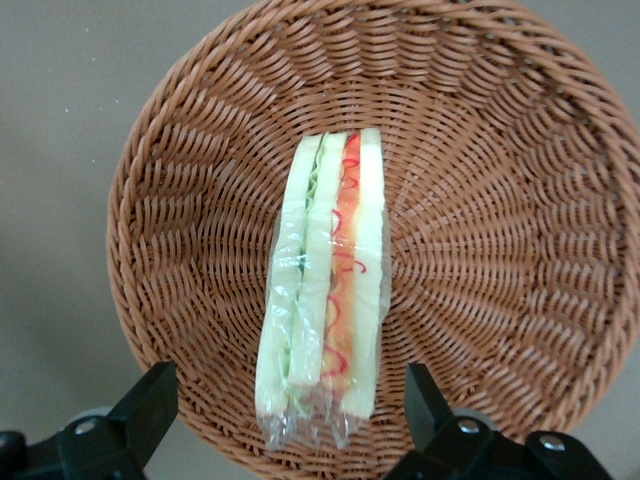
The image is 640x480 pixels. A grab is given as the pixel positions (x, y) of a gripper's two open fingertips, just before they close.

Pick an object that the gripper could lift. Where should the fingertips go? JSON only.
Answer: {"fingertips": [[226, 298], [427, 294]]}

